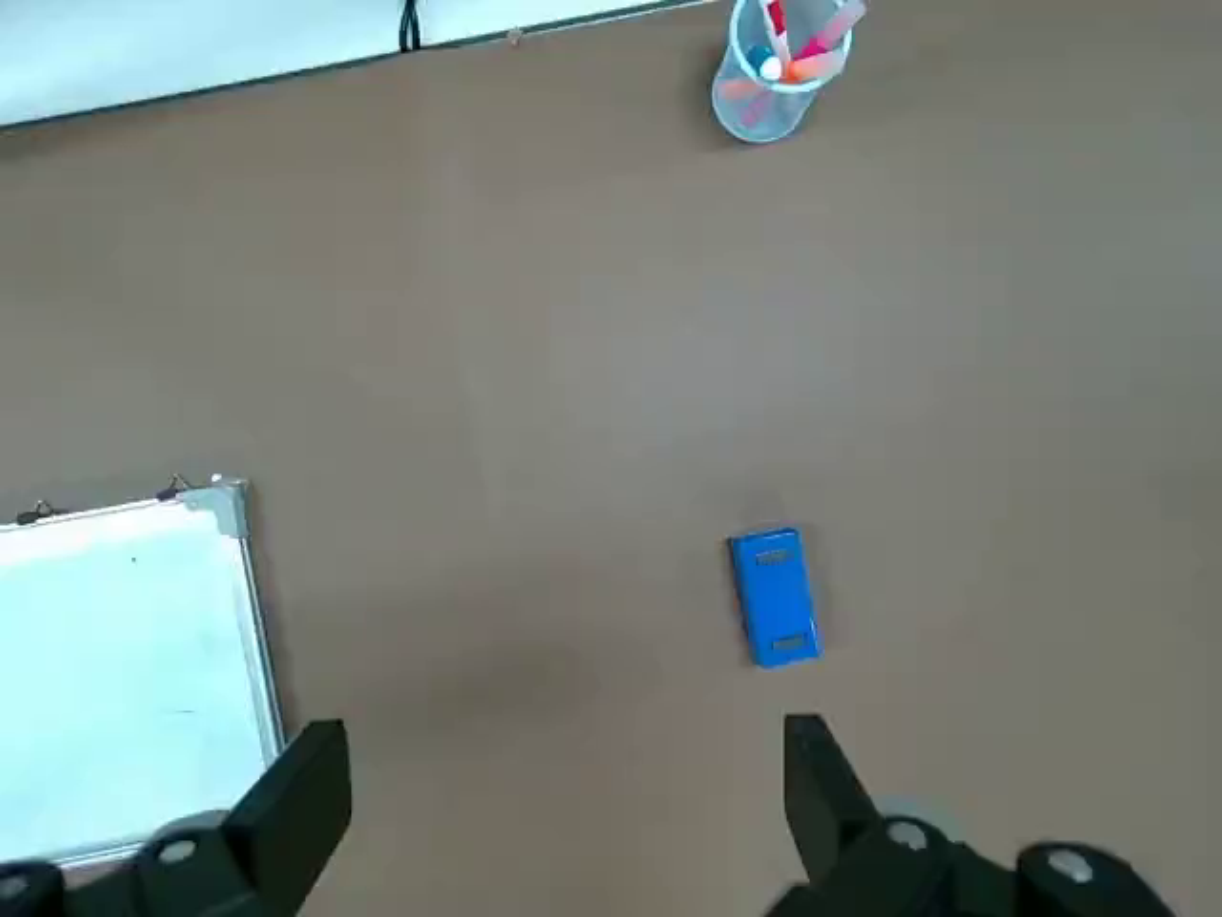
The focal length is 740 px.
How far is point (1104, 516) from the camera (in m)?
0.637
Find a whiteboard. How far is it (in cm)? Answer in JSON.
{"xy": [142, 715], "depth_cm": 62.3}
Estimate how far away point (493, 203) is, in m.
0.625
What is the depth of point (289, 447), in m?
0.627
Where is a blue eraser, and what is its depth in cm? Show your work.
Position in the image: (770, 564)
Opposite edges: (763, 532), (788, 662)
Size in the image = √((788 − 763)² + (662 − 532)²) = 132 px
Physical size ≈ 11.1 cm
Depth = focal length × physical size ÷ size in the image = 740 × 11.1 ÷ 132 = 62.2 cm
